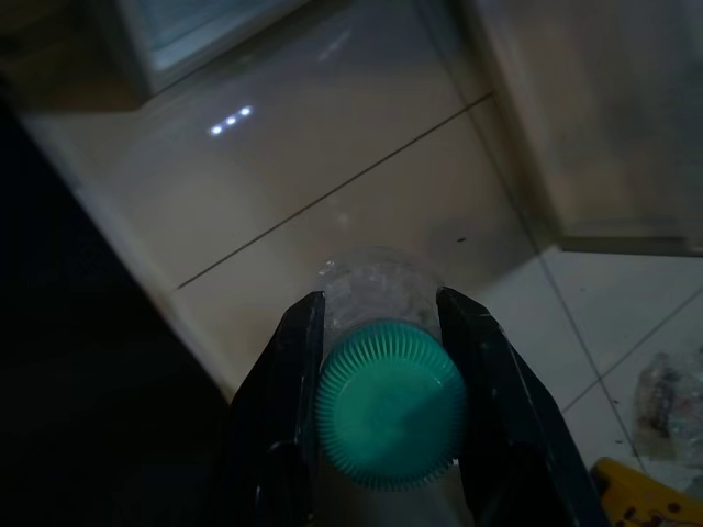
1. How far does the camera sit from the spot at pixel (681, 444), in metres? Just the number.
0.832
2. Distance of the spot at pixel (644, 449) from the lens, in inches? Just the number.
35.7
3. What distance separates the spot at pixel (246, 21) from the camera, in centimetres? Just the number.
52.8
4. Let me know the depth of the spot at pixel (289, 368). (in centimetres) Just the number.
7.7
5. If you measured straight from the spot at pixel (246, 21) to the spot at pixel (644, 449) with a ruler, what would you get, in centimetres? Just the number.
105.5
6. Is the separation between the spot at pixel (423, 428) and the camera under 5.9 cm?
No
